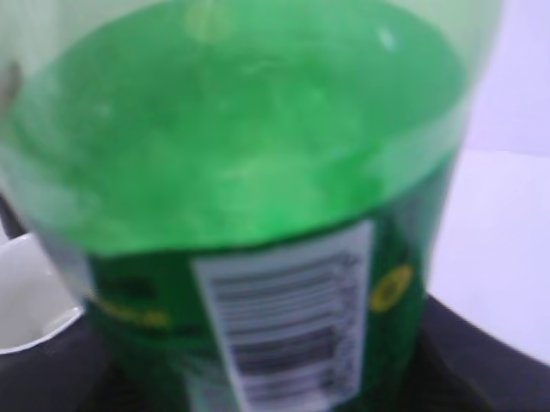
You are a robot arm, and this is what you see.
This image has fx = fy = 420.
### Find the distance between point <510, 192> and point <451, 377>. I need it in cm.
39 cm.

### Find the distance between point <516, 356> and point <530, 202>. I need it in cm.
37 cm.

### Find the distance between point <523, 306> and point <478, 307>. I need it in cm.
3 cm.

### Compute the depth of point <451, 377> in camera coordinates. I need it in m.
0.06 m.

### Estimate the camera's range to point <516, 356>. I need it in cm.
7 cm.

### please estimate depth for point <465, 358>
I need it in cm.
7 cm.

